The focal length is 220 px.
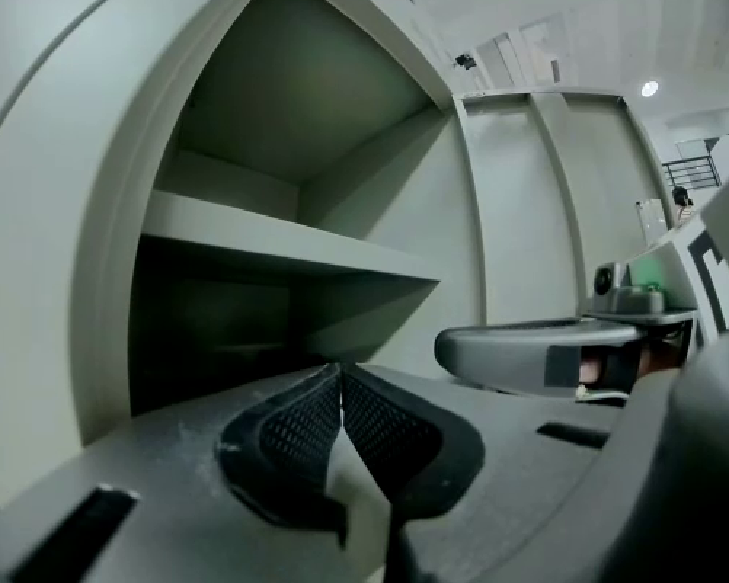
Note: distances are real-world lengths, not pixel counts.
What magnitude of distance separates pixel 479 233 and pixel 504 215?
0.036 meters

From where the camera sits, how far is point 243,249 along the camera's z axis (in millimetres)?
94

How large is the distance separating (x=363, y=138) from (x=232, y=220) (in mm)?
338

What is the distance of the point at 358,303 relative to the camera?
0.340m

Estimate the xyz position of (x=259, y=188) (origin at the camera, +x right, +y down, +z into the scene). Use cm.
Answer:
(-23.3, -22.9, 42.0)

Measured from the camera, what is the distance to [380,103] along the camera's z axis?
24.5 cm

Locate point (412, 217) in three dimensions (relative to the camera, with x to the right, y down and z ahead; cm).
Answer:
(6.5, -9.7, 27.8)

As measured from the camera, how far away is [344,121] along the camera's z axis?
0.919ft

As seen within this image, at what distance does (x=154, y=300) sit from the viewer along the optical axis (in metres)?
0.279

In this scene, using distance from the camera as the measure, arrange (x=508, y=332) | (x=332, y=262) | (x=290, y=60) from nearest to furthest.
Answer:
(x=508, y=332)
(x=332, y=262)
(x=290, y=60)

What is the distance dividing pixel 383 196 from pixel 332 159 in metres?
0.170

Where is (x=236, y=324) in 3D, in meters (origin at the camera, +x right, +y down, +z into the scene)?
(-0.252, 0.073, 0.395)

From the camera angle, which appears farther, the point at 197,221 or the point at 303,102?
the point at 303,102

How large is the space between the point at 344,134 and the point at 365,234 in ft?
0.591

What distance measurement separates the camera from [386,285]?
1.000 ft

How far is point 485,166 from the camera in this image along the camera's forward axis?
0.694 ft

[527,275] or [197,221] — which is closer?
[197,221]

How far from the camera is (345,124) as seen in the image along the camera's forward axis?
287mm

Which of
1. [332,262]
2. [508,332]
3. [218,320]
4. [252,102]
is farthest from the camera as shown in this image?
[218,320]

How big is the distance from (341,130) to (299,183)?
0.218 meters

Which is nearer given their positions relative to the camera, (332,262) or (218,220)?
(218,220)

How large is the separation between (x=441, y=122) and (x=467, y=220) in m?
0.145

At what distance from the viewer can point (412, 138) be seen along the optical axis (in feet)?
0.896
